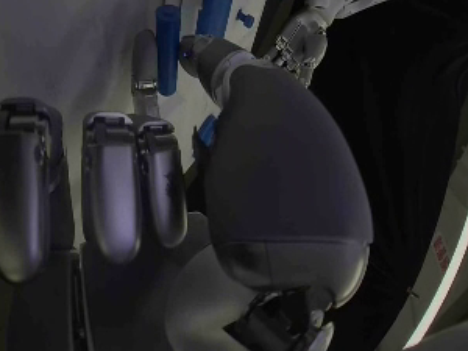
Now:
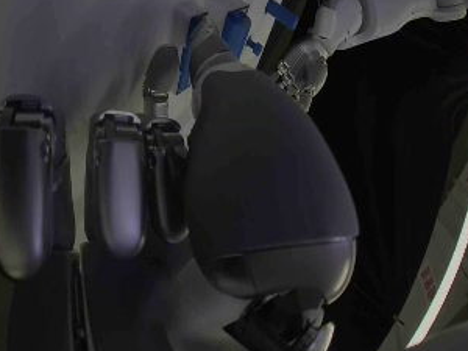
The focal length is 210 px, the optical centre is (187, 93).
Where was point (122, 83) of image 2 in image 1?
[103, 71]
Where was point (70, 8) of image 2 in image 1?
[35, 0]
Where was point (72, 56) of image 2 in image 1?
[44, 50]
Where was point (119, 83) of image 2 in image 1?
[99, 72]
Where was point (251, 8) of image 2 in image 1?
out of view
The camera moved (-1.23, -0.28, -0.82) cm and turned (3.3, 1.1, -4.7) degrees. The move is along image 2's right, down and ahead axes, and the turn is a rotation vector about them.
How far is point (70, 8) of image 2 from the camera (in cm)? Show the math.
In image 1: (35, 0)
Lens distortion: too large to triangulate
Depth by eye ≈ 8.3 cm
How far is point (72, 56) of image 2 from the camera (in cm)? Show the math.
In image 1: (44, 50)
Lens distortion: too large to triangulate
Depth by eye ≈ 9.5 cm
